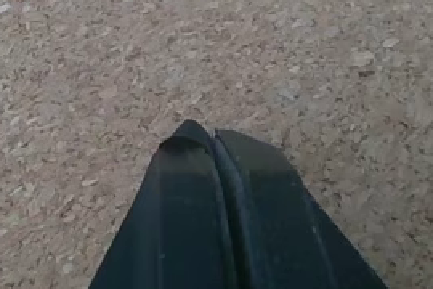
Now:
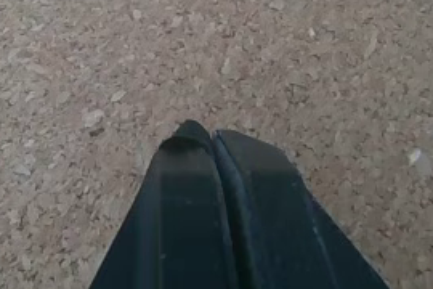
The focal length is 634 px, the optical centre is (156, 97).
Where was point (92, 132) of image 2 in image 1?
[360, 72]
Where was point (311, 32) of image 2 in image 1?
out of view
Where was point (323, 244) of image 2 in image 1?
on the gripper
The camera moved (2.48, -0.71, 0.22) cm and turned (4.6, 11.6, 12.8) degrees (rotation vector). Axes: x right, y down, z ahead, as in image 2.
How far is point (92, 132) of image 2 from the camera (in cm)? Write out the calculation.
In image 1: (360, 72)
Lens distortion: small
Corrected for the turn = (360, 72) rotated by (-4.6, -11.6, -12.8) degrees = (221, 94)
Shift in x = 221 − 92 = 129 px
Pixels from centre = 221 − 156 = 65 px
Depth = (focal length × move right − pixels from centre × move ahead) / shift = (634 × 2.48 − 65 × 0.22) / 129 = (1572.32 − 14.3) / 129 = 1558.02 / 129 = 12.1 cm
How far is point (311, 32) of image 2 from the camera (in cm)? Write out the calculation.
In image 1: out of view, so can't triangulate
Depth ≈ 12.9 cm
